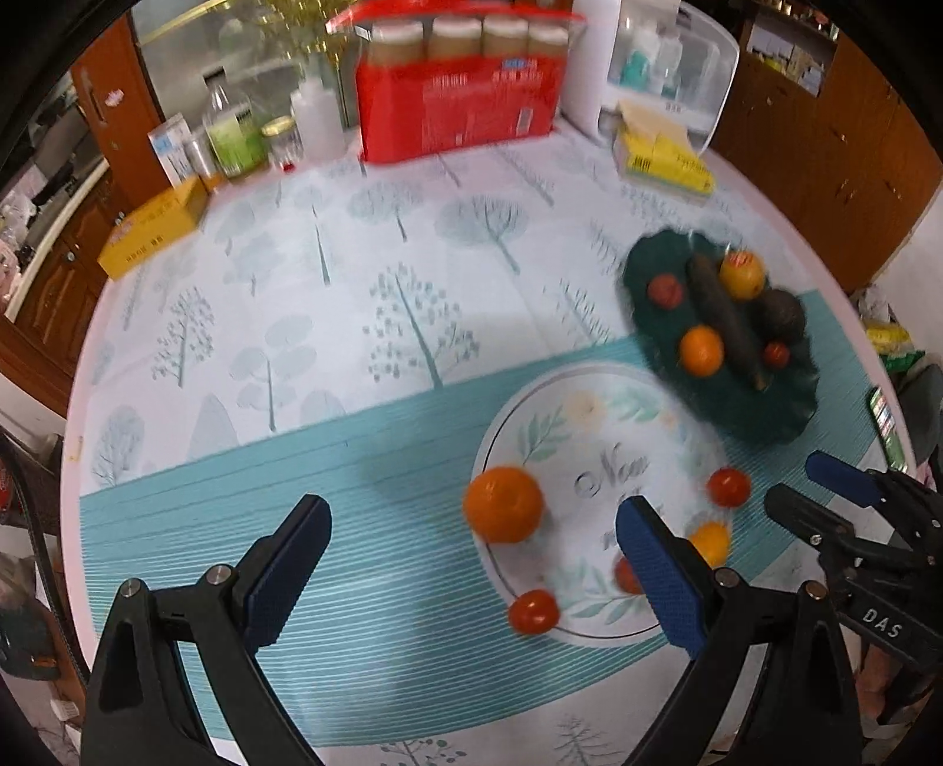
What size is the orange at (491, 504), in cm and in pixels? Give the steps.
True size ≈ 4.4 cm
Endpoints: (462, 504), (543, 504)
Size in pixels = 543 - 462 = 81 px
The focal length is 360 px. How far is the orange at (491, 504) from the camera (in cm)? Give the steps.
Depth = focal length × true size / size in pixels = 360 × 4.4 / 81 = 19.6 cm
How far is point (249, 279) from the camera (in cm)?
29.8
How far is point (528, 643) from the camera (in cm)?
18.2
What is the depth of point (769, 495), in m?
0.121
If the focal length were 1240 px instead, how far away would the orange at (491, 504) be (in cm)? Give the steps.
Depth = focal length × true size / size in pixels = 1240 × 4.4 / 81 = 67.4 cm
